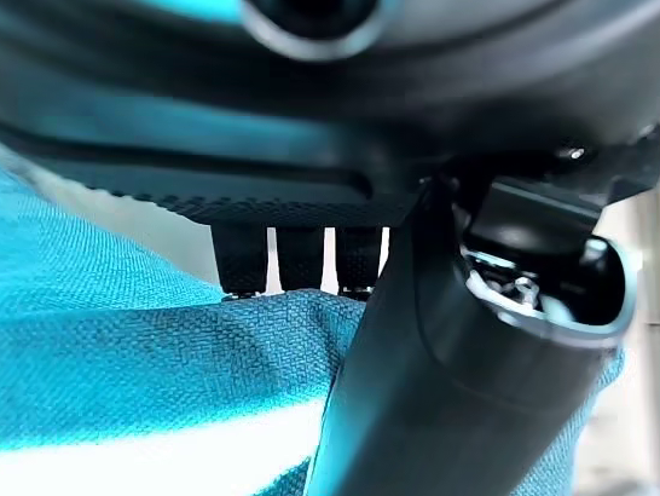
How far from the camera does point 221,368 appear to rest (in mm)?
89

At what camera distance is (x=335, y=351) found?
9.3 centimetres

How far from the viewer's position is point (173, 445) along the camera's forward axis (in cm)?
8.7

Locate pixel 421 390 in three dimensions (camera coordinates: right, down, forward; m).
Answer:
(0.017, 0.026, 0.066)

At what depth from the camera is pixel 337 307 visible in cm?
9.6

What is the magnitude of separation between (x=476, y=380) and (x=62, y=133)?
0.082m

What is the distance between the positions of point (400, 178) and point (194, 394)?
6.9 centimetres

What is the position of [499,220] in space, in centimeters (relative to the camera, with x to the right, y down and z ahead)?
(2.8, -0.4, 5.9)

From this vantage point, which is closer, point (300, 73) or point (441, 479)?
point (300, 73)

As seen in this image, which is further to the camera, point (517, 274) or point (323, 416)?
point (323, 416)

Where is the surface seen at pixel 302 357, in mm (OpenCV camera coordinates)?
(-7, 28, 92)

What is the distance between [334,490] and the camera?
0.090 m

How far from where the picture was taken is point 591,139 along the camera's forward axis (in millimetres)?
61

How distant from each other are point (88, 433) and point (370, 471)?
69mm

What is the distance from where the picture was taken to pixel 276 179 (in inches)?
2.66

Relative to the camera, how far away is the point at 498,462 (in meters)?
0.073

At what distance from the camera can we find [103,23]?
0.172ft

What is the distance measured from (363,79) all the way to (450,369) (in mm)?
49

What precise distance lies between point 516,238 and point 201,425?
0.081 metres

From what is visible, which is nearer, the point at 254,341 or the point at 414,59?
the point at 414,59
